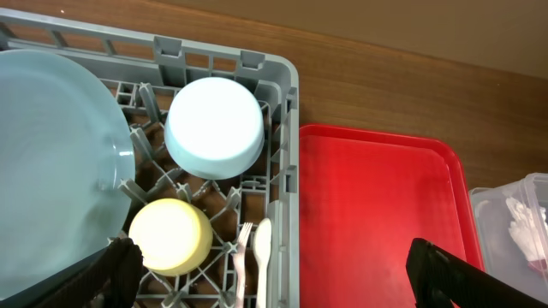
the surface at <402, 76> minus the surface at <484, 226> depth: 3.5in
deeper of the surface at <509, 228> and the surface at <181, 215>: The surface at <509, 228>
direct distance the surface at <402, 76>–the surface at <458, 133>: 5.6in
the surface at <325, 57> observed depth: 18.5in
